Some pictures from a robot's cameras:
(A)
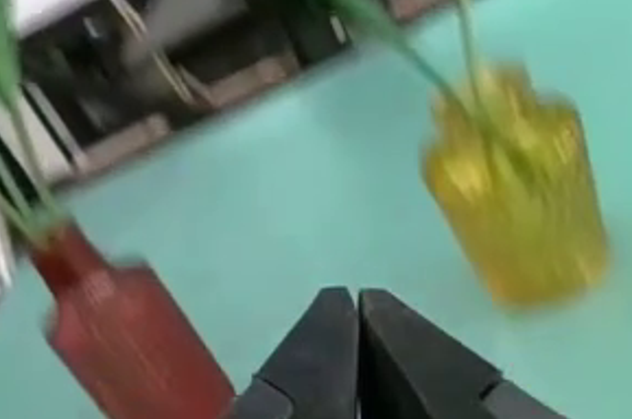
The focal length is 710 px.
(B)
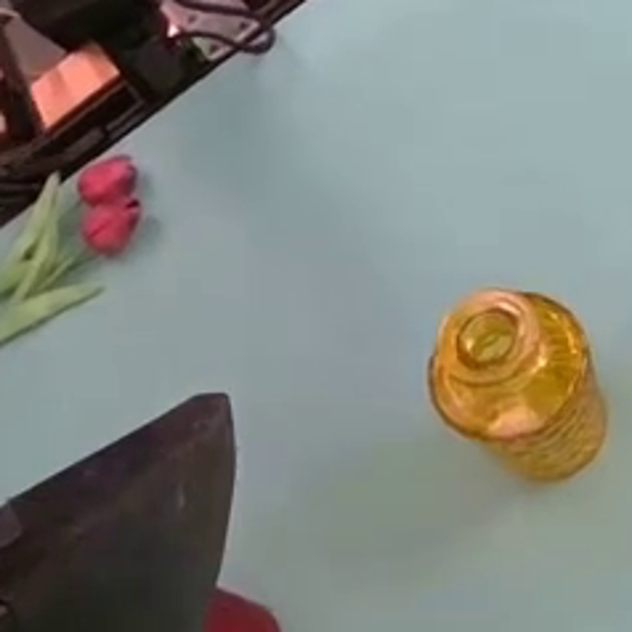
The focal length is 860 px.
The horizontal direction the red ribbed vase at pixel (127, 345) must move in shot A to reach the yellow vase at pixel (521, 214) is right.
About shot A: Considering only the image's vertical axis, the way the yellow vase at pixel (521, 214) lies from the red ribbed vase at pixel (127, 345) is up.
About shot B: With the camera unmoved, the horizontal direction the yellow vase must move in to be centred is left.
